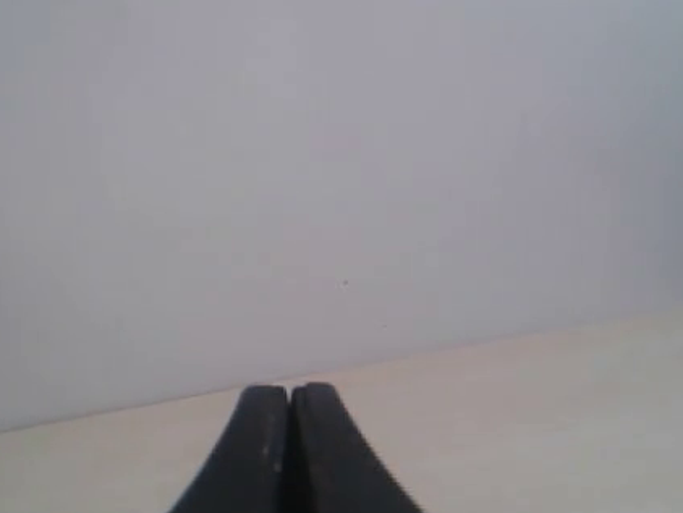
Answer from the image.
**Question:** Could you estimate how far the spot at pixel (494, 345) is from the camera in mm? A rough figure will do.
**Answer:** 715

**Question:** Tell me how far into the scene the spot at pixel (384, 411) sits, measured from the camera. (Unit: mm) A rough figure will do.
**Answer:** 629

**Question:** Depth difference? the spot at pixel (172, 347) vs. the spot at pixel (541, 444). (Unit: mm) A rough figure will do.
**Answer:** 109

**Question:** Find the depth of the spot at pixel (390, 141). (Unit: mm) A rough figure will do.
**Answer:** 632

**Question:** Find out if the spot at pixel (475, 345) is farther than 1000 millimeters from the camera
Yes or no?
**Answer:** No.

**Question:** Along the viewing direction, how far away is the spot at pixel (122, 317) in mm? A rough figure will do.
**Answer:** 655

